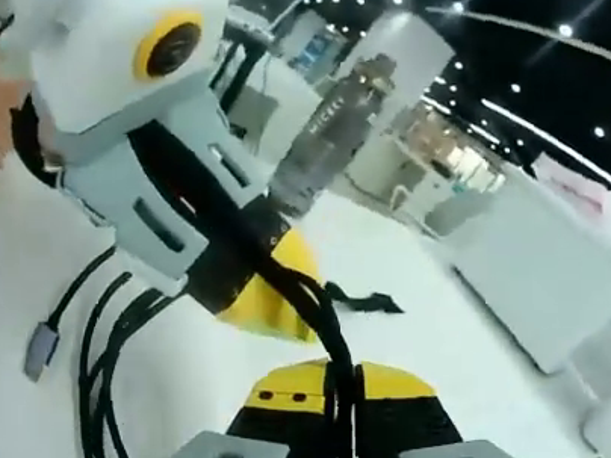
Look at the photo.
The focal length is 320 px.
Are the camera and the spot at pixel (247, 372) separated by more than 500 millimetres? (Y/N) N
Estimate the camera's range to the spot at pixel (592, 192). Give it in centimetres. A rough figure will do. It's about 43 centimetres away.
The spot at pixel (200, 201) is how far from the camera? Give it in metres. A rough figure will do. 0.14 metres or so.
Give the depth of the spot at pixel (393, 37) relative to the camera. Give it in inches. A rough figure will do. Looks like 165 inches.
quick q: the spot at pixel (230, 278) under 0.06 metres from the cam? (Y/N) N
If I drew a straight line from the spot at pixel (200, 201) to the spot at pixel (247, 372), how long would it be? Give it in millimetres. Around 130 millimetres.
